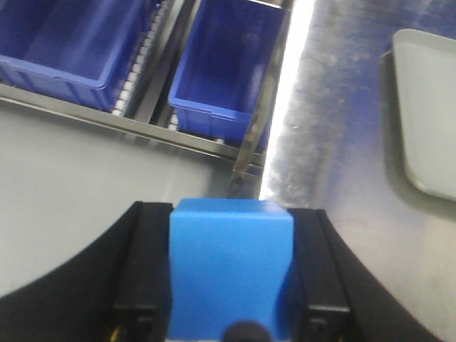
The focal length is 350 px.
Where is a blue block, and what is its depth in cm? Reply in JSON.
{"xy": [231, 245], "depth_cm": 9.2}
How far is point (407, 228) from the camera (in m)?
0.311
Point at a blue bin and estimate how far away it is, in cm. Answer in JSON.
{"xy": [216, 87], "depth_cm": 107.8}
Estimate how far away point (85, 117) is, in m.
1.022
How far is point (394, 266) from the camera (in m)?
0.288
